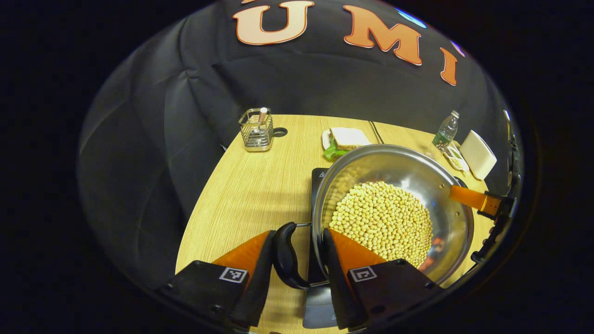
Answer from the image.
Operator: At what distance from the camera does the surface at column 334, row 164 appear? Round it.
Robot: 17 centimeters
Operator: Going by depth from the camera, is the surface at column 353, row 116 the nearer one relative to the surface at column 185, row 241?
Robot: no
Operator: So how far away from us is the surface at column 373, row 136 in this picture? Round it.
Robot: 48 centimeters
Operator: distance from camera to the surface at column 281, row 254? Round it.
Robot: 10 centimeters
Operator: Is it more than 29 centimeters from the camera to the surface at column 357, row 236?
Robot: no
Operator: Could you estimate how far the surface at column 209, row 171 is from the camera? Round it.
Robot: 67 centimeters
